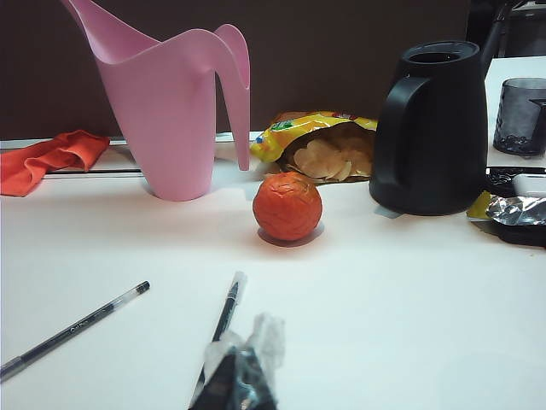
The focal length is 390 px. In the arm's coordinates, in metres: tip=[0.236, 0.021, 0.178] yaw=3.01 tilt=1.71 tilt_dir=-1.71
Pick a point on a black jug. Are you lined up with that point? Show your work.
Black jug: at (435, 128)
Going straight down, the gripper lands: below the image
Offset right in the image ≈ 0.165 m
Offset up in the image ≈ 0.338 m
Image right, in the arm's axes = (cos(yaw), sin(yaw)) = (cos(3.01), sin(3.01)) = (-0.991, 0.131)
Image up, in the arm's axes = (-sin(yaw), cos(yaw)) = (-0.131, -0.991)
Move = offset right × image right + offset up × image up = 0.165 × (-0.991, 0.131) + 0.338 × (-0.131, -0.991) = (-0.208, -0.313) m
Goal = tip + move = (0.236, 0.021) + (-0.208, -0.313) = (0.028, -0.292) m
Length of the move = √((-0.208)² + (-0.313)²) = 0.376 m
Lined up (within 0.02 m)? 0.376 ≥ 0.02, so no
